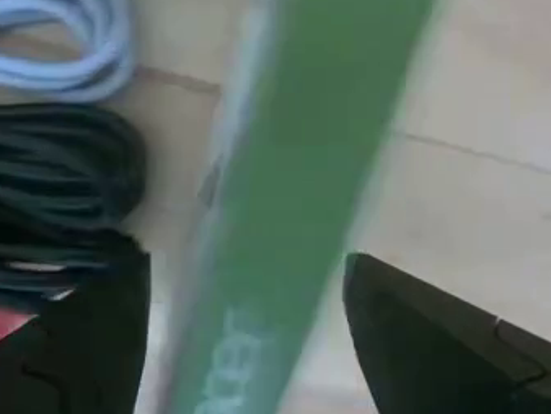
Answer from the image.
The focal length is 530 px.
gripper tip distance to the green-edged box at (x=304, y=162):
5.5 centimeters.
